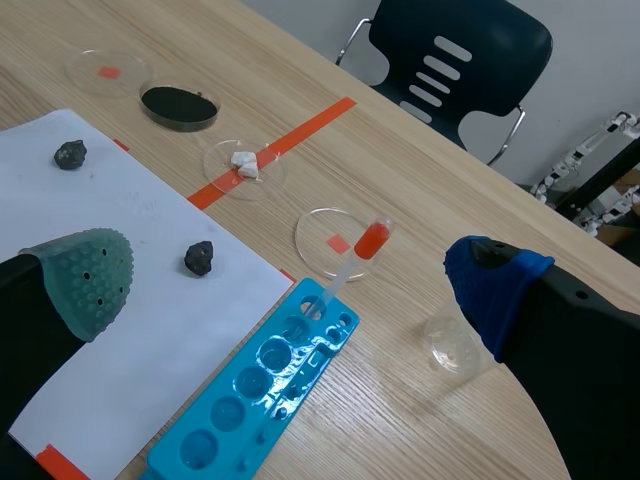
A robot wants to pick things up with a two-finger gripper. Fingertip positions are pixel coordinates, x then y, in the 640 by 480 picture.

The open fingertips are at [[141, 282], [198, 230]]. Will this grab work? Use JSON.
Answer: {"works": false, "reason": "slips"}

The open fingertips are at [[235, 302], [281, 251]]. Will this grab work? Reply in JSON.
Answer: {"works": false, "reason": "misses"}

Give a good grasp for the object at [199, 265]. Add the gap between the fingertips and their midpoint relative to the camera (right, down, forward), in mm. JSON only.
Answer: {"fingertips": [[172, 257], [224, 263]], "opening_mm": 43, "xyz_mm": [-109, 20, 335]}

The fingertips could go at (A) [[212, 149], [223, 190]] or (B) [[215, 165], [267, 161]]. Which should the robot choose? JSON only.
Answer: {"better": "B", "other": "misses"}

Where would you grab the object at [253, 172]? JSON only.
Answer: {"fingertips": [[221, 167], [263, 167]]}

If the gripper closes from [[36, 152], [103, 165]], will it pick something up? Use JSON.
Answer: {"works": true}

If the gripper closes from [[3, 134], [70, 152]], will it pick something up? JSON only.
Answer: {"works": false, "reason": "finger_hits_object"}

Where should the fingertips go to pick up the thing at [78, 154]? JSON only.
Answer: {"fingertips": [[44, 144], [98, 174]]}

